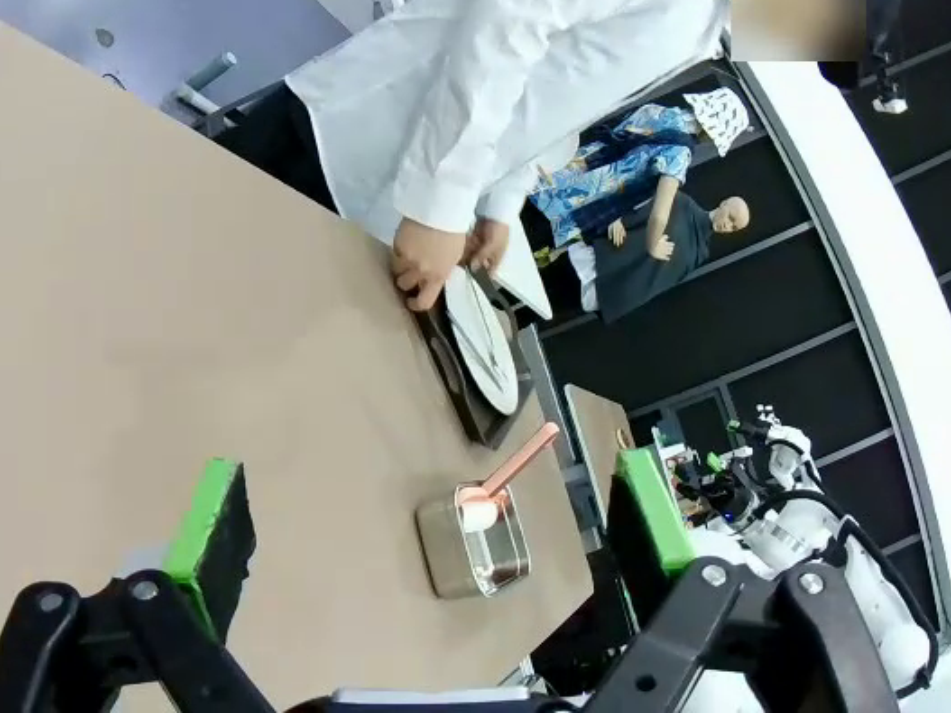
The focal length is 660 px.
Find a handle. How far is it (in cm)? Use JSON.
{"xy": [549, 432], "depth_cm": 70.3}
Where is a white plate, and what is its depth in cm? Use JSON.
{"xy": [491, 387], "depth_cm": 98.8}
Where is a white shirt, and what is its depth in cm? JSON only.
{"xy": [441, 109], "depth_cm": 75.5}
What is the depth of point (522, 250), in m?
1.83
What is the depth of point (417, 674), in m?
0.55
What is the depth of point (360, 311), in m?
0.76
